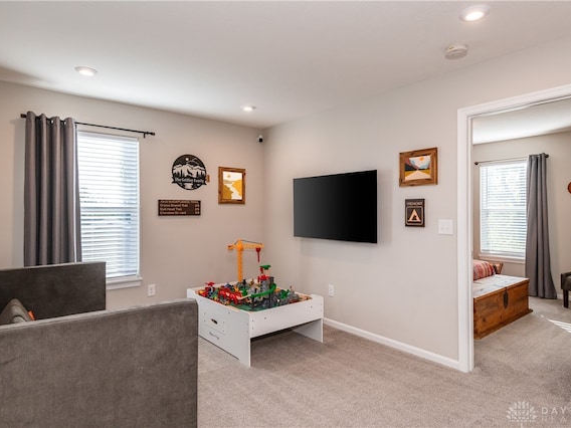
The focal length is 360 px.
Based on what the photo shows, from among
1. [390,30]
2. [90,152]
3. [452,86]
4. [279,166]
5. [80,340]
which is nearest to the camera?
[80,340]

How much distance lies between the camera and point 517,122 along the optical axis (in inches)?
183

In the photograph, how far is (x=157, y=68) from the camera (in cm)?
295

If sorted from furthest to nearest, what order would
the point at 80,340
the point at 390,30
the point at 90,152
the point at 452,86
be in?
the point at 90,152 > the point at 452,86 > the point at 390,30 > the point at 80,340

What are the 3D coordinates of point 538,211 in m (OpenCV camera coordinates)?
(3.83, -0.04, 5.35)

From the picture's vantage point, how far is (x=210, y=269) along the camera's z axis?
180 inches

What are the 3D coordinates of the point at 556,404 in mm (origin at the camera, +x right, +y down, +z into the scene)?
(1803, 1267, 2351)

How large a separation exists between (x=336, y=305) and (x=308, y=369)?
1187 millimetres

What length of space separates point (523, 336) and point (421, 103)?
2586mm

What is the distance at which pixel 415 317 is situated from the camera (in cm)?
324

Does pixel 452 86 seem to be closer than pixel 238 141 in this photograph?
Yes

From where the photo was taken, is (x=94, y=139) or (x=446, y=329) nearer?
(x=446, y=329)

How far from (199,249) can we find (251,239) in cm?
79

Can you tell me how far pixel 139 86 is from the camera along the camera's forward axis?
3.39m

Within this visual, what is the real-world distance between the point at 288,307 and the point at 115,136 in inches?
100

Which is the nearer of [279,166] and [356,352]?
[356,352]

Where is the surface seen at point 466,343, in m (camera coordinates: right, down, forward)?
(1.46, 1.04, 2.86)

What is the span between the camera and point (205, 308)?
353 cm

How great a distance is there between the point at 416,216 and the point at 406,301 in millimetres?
801

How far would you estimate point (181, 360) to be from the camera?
166cm

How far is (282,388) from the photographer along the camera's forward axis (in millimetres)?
2644

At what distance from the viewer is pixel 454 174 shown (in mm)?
2932

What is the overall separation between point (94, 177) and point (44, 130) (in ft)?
2.01
